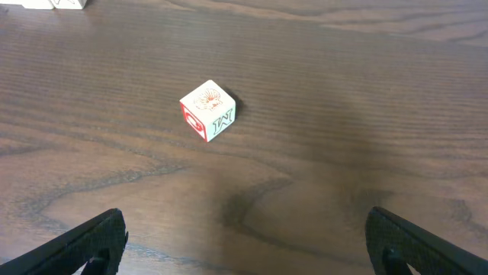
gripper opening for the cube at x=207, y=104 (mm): 39
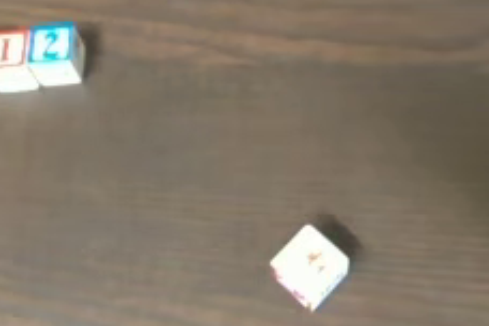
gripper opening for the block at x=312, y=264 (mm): 33
